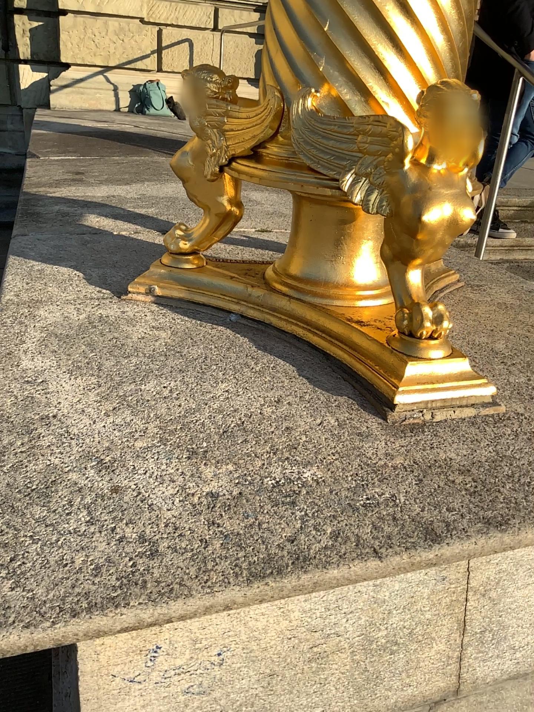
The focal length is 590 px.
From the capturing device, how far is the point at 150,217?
2.04m

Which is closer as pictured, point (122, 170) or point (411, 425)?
point (411, 425)

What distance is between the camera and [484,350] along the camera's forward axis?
47.9 inches

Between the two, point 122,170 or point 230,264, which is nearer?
point 230,264

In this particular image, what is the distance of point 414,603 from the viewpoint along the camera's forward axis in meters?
0.96

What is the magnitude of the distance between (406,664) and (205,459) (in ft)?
1.79

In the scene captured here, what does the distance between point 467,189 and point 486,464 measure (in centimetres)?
44

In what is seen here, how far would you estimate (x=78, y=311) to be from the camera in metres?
1.26

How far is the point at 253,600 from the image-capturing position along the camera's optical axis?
0.63 metres

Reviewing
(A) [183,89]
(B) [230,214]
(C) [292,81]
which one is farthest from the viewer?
(B) [230,214]

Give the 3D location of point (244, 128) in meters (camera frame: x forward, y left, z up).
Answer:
(1.12, 0.04, 0.42)

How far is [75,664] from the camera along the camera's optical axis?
40.3 inches

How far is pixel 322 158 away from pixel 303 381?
1.26 ft

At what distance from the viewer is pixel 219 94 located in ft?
3.85

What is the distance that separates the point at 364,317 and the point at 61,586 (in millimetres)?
714

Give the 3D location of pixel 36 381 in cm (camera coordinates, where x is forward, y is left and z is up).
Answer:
(98, 38, -5)

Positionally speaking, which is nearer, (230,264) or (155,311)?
(155,311)

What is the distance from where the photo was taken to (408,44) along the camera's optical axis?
1.03 metres

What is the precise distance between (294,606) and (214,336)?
53cm

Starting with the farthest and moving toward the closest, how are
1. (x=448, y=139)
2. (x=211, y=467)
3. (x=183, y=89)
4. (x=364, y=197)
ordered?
(x=183, y=89) > (x=364, y=197) > (x=448, y=139) > (x=211, y=467)

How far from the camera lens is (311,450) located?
85cm

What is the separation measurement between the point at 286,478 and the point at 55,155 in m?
2.73

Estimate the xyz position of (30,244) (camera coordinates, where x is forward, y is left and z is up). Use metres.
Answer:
(1.71, 0.68, 0.30)
